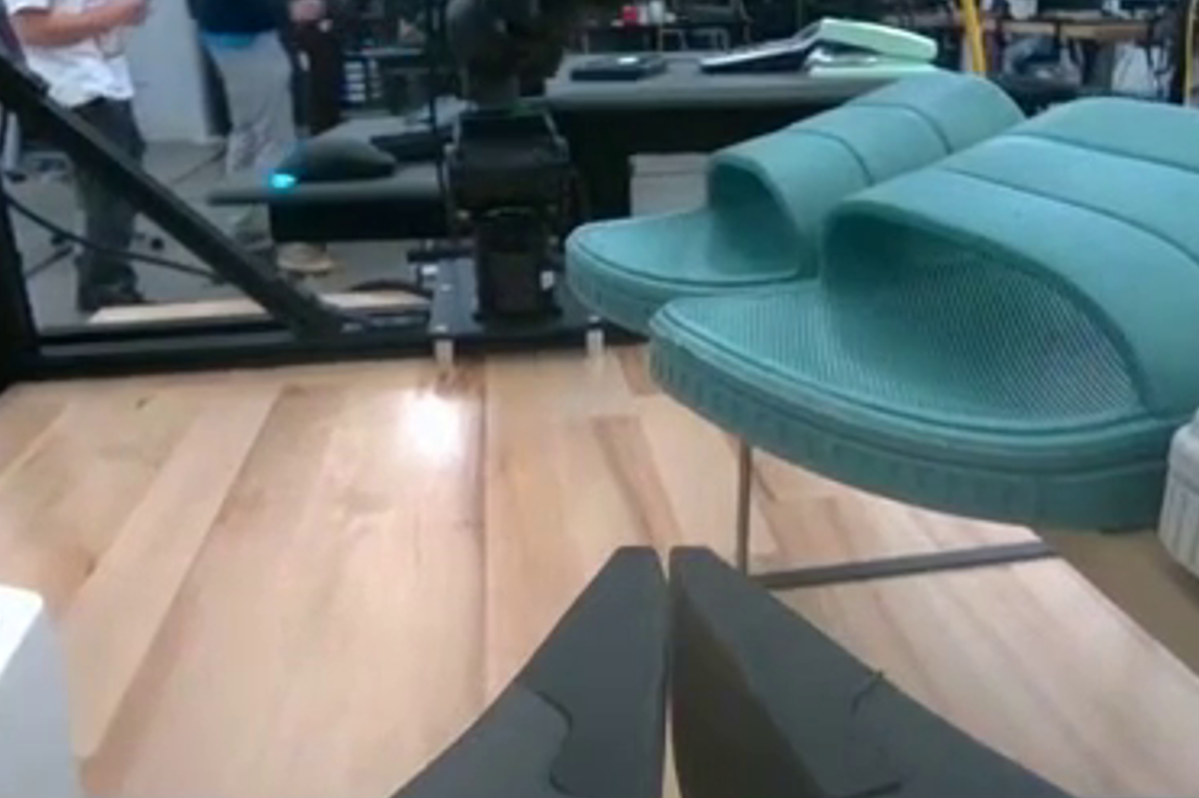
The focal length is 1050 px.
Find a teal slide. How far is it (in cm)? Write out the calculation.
Position in the image: (725, 247)
Endpoints: (572, 289), (1019, 111)
Span in pixels = sqrt((1019 - 572)^2 + (289 - 111)^2) = 481 px
Real span ≈ 13.5 cm
Depth = focal length * real span / span in pixels = 1050 * 13.5 / 481 = 29.5 cm
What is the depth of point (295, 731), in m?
0.377
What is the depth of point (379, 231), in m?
1.084
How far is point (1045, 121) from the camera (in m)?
0.251
